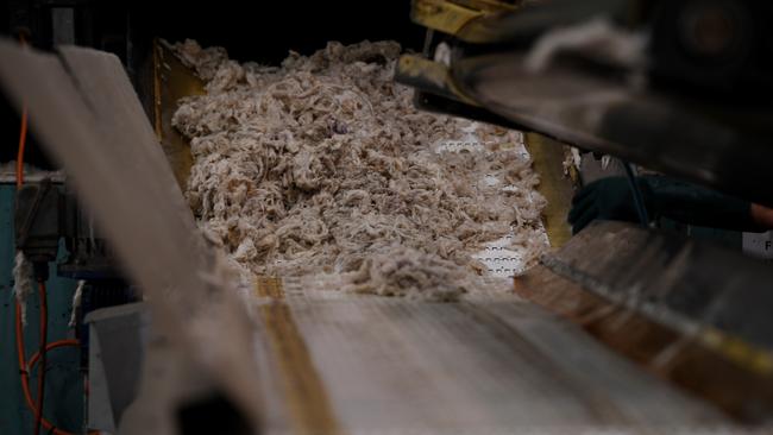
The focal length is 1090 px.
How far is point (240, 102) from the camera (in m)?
3.739
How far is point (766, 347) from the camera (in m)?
2.148
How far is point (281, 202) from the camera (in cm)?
342.6
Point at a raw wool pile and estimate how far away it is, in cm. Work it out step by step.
Location: (347, 172)
Opposite edges: (176, 115), (544, 244)
Size in the image = sqrt((544 - 176)**2 + (244 - 115)**2) = 390 px
Real size ~ 125.0 cm
Distance = focal length * real size / size in the image = 1090 * 125.0 / 390 = 349.4 cm
